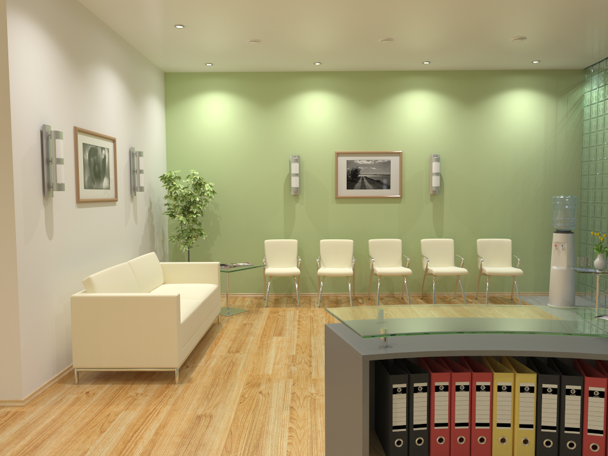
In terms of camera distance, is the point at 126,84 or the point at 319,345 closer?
the point at 319,345

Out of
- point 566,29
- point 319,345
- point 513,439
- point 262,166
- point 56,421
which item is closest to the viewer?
point 513,439

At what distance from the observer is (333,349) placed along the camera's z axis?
1857mm

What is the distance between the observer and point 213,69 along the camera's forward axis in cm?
762

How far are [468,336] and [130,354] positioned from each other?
10.7 ft

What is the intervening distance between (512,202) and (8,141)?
6.64 metres

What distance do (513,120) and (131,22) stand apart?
5432 mm

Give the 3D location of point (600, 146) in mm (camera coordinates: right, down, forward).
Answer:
(4084, -1124, 7251)

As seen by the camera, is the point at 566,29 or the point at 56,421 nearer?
the point at 56,421

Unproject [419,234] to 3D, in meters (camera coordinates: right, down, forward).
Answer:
(1.73, 0.10, 7.90)

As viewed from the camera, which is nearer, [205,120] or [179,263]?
[179,263]

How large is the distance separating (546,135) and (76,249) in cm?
658

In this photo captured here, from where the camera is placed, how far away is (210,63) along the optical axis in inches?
285

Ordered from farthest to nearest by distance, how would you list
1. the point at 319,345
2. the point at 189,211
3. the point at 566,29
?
the point at 189,211 > the point at 566,29 > the point at 319,345

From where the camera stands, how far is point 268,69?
7634mm

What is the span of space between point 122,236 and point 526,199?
5727 mm

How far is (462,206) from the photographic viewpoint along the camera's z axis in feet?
25.8

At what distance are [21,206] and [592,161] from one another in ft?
23.6

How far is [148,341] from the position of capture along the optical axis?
4299 millimetres

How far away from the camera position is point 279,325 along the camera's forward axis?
20.4ft

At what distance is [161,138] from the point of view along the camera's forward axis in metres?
7.59

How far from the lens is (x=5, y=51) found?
12.3 ft

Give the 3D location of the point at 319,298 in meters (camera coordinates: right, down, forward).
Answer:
(0.22, 0.97, 7.26)
